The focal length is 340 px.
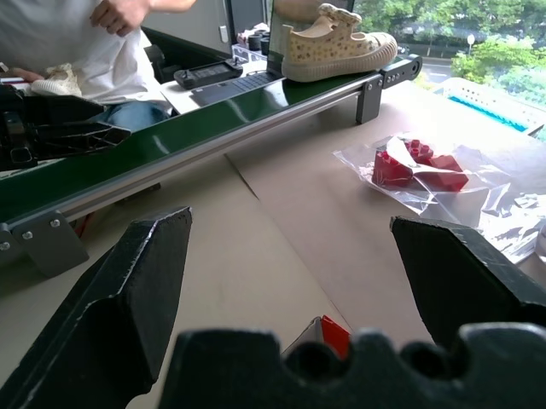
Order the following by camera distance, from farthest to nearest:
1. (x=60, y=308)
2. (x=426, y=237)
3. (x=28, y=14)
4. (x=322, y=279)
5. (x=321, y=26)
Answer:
(x=28, y=14) → (x=321, y=26) → (x=322, y=279) → (x=426, y=237) → (x=60, y=308)

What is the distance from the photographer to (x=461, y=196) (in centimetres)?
35.2

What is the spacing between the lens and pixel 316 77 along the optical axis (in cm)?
49.5

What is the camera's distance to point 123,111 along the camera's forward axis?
2.701ft

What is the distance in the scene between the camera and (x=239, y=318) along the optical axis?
269 millimetres

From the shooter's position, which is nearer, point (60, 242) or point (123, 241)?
point (123, 241)

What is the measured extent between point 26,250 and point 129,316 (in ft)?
1.010

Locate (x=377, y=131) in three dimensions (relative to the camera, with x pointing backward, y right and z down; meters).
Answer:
(-0.504, 0.159, -0.111)

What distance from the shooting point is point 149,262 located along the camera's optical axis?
0.225 feet

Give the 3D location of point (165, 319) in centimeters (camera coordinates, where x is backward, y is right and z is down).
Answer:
(-7.4, -2.3, 2.5)

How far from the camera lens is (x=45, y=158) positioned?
32.1cm

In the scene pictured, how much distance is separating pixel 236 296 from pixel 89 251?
171 mm

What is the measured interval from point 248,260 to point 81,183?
0.182 m

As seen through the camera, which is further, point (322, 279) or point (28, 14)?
point (28, 14)

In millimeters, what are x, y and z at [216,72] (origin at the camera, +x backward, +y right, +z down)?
(-853, -138, -340)

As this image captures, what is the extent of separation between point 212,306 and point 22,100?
0.795ft

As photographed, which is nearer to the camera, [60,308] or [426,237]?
[60,308]

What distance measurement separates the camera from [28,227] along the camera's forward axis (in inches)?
11.57

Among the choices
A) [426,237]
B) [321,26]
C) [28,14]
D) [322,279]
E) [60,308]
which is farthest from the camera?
[28,14]

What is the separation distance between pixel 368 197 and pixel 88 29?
79.8 cm

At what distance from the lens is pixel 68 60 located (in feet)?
2.692

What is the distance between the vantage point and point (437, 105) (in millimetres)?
566

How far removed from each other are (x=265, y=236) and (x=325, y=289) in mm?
84
